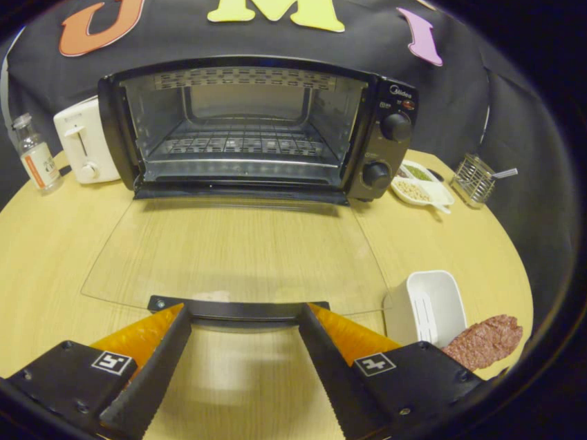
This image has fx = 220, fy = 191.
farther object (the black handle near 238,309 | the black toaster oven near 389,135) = The black toaster oven.
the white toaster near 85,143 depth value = 18.4 centimetres.
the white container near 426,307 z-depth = 18.1 centimetres.
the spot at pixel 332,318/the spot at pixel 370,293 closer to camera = The spot at pixel 332,318.
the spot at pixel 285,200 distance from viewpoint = 28.7 centimetres.
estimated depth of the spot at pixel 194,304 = 14.2 centimetres.
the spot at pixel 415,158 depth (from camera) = 49.8 centimetres.
